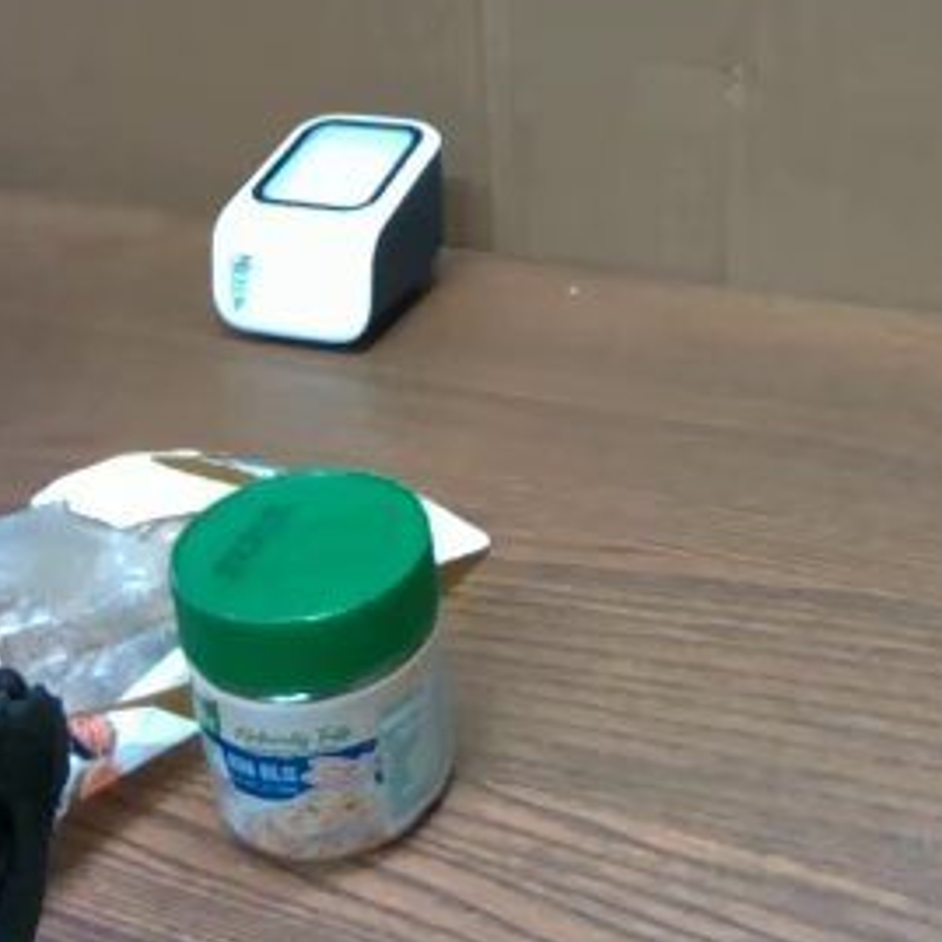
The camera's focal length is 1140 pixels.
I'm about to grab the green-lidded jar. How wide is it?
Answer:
About 6.0 centimetres across.
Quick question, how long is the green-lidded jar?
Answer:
I'd guess 10.0 centimetres.
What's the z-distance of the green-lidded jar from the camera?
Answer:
It's 28.5 centimetres away.
